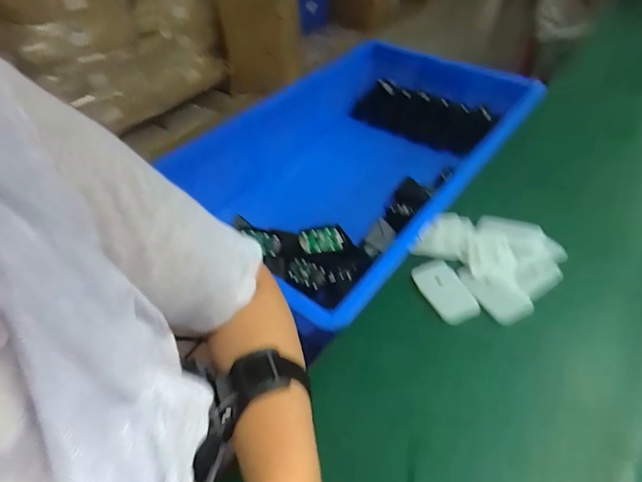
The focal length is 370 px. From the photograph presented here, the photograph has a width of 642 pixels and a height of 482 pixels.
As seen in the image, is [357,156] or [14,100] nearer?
[14,100]

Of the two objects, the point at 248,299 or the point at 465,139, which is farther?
the point at 465,139

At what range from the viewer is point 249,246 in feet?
1.01

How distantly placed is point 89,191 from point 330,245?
1.296ft

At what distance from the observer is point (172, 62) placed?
1.58 meters

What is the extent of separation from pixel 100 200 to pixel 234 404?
161mm

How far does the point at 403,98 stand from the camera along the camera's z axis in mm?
764

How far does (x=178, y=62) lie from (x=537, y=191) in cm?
144.5

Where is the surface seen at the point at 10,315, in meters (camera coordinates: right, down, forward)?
(-0.113, 0.027, 0.136)

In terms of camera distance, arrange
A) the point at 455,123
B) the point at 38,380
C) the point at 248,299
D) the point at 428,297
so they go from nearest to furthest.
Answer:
the point at 38,380 < the point at 248,299 < the point at 428,297 < the point at 455,123

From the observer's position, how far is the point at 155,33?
154.8 centimetres

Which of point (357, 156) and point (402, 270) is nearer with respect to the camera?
point (402, 270)

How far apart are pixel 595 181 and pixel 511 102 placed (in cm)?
45.1

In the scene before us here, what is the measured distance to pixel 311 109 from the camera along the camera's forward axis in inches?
41.06

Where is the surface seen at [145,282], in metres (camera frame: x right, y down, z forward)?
(-0.103, 0.024, 0.219)

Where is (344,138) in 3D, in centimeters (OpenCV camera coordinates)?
(6.3, -27.7, 100.9)

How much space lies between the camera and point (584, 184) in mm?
946

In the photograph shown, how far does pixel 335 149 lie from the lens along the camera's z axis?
3.562 feet

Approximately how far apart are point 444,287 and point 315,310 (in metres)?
0.14

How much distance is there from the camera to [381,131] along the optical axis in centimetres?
87.9

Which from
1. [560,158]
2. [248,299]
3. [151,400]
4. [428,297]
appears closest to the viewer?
[151,400]

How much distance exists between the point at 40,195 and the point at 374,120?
807mm

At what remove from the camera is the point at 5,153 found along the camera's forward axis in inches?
6.03
